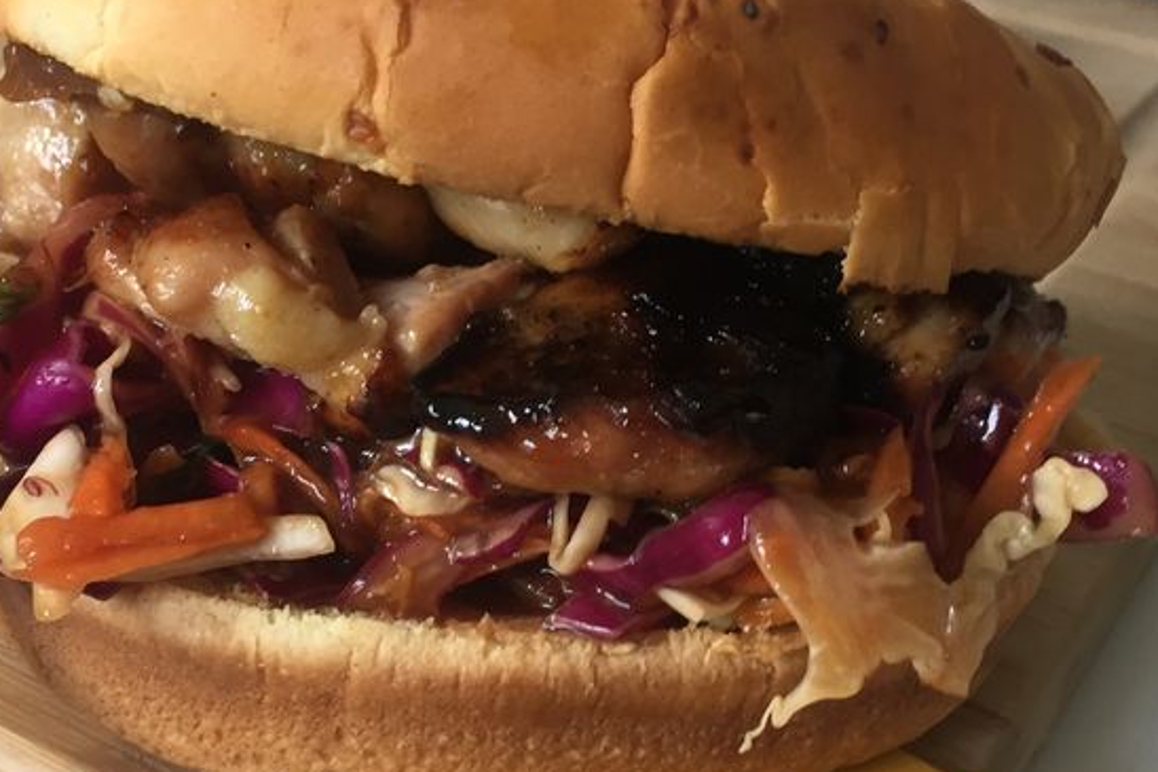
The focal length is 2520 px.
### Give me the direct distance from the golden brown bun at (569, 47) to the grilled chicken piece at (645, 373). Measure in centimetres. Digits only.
4

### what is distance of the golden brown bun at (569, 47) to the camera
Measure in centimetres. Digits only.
24

